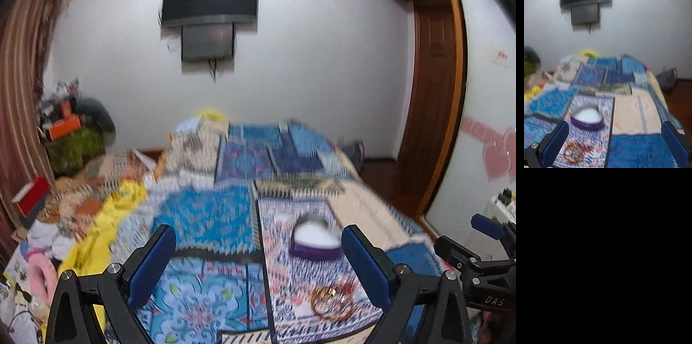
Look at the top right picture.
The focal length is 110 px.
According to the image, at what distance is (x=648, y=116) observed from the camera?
1.136ft

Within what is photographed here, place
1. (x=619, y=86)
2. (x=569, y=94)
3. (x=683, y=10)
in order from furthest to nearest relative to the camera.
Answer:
(x=683, y=10), (x=619, y=86), (x=569, y=94)

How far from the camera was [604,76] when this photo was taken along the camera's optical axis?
2.495ft

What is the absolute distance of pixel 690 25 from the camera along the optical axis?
1262 millimetres

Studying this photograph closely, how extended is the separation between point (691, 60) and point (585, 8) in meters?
1.94

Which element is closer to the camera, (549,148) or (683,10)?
(549,148)

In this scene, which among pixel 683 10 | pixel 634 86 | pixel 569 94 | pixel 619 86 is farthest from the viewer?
pixel 683 10

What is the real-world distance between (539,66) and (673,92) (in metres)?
2.33

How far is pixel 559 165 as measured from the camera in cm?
17.8

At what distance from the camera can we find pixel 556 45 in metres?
1.56

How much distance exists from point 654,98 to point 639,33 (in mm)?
1299

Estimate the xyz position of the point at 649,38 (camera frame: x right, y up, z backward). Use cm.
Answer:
(61.8, 69.2, -147.2)

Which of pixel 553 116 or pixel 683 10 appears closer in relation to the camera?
pixel 553 116

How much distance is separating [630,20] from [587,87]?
50.22 inches

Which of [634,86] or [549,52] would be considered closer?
[634,86]

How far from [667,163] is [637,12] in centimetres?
167.1

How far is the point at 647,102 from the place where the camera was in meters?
0.42

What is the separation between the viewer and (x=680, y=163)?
5.5 cm

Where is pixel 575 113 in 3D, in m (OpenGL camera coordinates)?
(-0.104, -0.091, -0.325)

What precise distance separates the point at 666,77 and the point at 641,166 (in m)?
1.51

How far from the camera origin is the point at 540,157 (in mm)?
54

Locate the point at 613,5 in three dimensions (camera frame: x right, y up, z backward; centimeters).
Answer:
(5.6, 112.1, -126.3)

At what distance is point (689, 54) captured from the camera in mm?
1508
